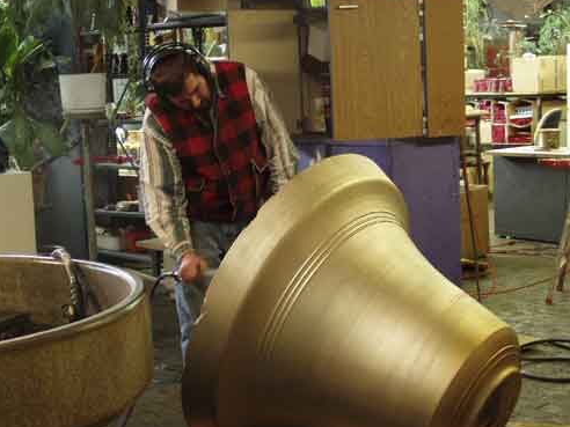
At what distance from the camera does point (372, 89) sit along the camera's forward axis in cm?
545

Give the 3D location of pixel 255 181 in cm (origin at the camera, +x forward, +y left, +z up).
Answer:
(357, 11, 12)

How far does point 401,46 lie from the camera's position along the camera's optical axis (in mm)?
5497

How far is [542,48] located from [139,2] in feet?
23.5

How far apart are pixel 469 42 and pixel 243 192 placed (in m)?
10.3

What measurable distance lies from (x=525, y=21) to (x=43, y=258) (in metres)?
13.3

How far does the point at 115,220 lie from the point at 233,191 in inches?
172

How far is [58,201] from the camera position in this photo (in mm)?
7905

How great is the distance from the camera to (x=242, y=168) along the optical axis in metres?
3.53

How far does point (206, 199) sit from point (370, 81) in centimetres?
214

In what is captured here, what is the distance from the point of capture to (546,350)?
498 centimetres

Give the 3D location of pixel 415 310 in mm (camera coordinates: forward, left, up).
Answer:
(2275, -303, -226)

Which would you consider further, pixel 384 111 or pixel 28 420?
pixel 384 111

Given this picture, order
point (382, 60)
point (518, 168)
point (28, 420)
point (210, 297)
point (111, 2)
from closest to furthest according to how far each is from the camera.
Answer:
point (28, 420)
point (210, 297)
point (382, 60)
point (111, 2)
point (518, 168)

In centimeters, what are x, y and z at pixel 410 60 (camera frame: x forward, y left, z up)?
(553, -71, 86)

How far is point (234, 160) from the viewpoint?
3503mm

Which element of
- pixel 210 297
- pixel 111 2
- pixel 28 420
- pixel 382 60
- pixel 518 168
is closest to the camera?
pixel 28 420

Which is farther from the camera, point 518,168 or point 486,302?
point 518,168

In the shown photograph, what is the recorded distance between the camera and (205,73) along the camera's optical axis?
341 cm

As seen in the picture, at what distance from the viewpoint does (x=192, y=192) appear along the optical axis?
11.7ft

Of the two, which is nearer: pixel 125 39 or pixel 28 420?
pixel 28 420

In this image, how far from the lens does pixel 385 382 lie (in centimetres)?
223

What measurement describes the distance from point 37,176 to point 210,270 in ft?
14.2
